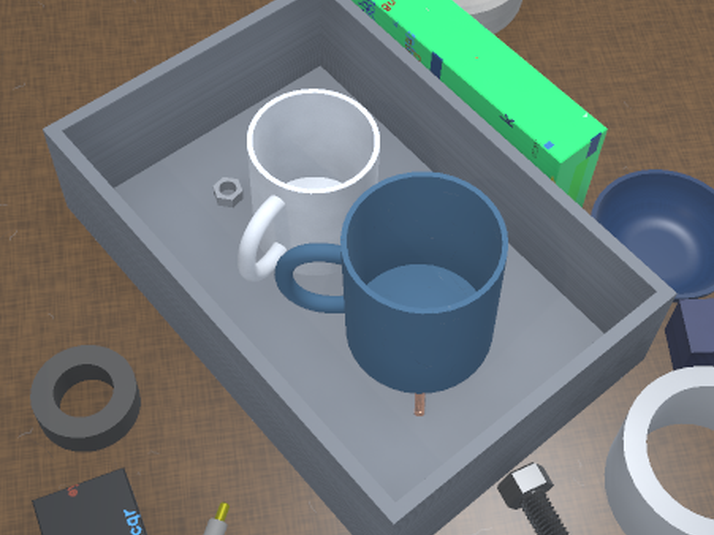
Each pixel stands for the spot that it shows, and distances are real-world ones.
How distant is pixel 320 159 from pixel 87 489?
247 mm

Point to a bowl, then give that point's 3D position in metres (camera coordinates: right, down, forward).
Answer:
(675, 228), at (0.200, -0.024, 0.722)

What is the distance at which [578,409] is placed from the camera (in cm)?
64.6

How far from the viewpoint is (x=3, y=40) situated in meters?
0.794

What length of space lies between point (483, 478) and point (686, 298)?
167mm

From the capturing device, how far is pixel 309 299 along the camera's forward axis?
64.2 cm

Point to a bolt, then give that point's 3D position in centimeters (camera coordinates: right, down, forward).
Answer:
(543,518), at (9.8, 13.1, 60.3)

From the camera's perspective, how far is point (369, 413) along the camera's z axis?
64.9 cm

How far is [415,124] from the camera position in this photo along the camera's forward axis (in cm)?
72.5

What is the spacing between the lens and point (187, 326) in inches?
25.50

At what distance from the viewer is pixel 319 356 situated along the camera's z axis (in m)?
0.668

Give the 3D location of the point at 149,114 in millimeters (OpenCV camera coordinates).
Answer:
(-123, -91, 701)

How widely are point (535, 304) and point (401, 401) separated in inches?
4.10

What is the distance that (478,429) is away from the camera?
0.646 m

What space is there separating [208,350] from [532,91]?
0.238 metres

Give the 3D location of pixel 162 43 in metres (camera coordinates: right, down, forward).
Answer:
(-0.131, -0.151, 0.797)
